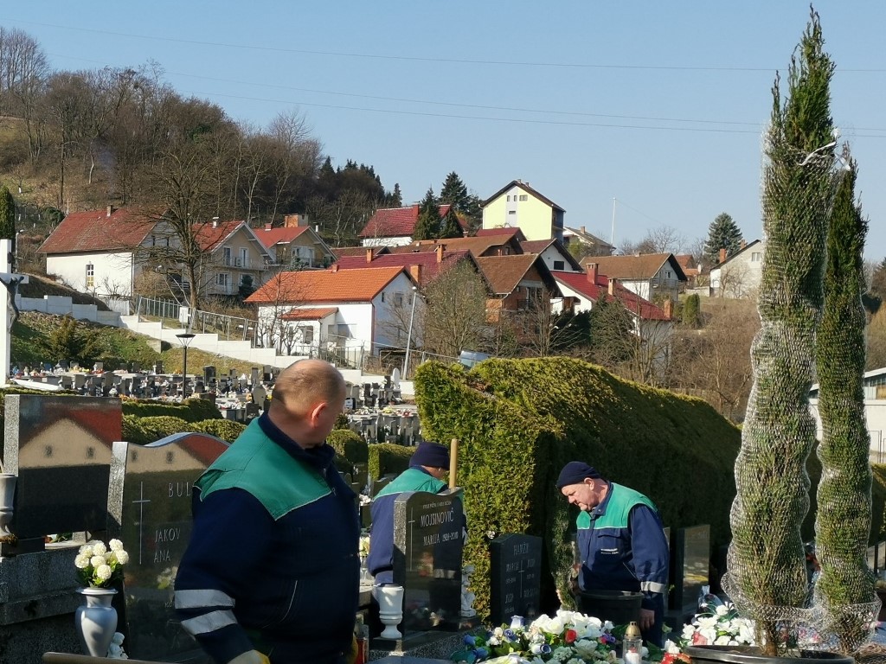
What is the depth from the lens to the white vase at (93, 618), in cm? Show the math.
Edges: (98, 588), (93, 656)
True size across the line of sight ≈ 35.1 cm
Size in pixels = √((98 - 93)² + (656 - 588)²) = 68 px
Focal length ≈ 1100 px
Depth = focal length × true size / size in pixels = 1100 × 35.1 / 68 = 567.8 cm
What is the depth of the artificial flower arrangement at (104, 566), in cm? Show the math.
Edges: (74, 561), (128, 561)
True size across the line of sight ≈ 28.0 cm
Size in pixels = 128 - 74 = 54 px
Depth = focal length × true size / size in pixels = 1100 × 28.0 / 54 = 570.4 cm
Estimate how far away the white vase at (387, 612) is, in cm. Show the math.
Edges: (388, 584), (388, 639)
True size across the line of sight ≈ 35.9 cm
Size in pixels = 639 - 584 = 55 px
Depth = focal length × true size / size in pixels = 1100 × 35.9 / 55 = 718.0 cm
